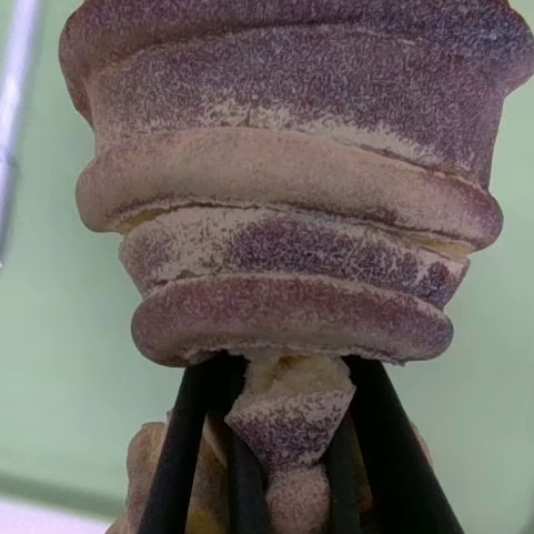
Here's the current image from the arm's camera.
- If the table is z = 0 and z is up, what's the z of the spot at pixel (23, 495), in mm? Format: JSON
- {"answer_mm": 0}
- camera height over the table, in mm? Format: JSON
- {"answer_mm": 260}
